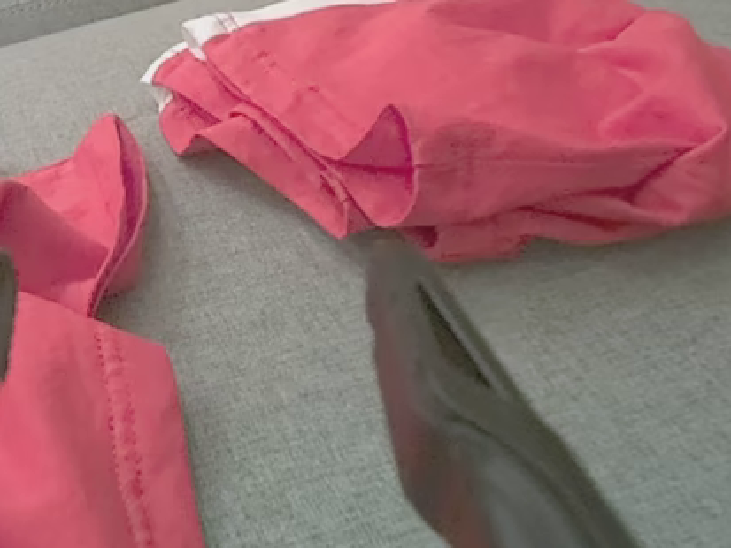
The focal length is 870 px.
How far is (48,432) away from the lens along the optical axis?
188mm

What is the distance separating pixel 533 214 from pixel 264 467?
0.100m

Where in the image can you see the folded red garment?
(494, 106)

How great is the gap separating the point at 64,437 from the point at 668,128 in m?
0.178

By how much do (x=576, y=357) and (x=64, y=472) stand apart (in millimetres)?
128

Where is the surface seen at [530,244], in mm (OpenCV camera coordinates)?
(46, -9, 264)

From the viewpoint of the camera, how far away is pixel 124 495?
18.9 cm

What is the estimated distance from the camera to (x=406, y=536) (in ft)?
0.652

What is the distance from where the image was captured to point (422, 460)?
0.091 meters

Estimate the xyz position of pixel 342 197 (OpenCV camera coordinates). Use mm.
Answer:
(-7, -21, 245)

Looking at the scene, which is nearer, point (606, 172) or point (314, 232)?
point (606, 172)

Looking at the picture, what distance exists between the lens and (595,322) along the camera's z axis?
9.60 inches

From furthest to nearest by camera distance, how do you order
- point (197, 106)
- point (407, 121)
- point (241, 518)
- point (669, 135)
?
point (197, 106), point (669, 135), point (407, 121), point (241, 518)

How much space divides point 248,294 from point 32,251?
0.063 m

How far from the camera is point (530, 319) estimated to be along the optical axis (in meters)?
0.244

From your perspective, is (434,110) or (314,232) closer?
(434,110)

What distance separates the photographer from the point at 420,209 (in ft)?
0.749

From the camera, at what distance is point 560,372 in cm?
23.2
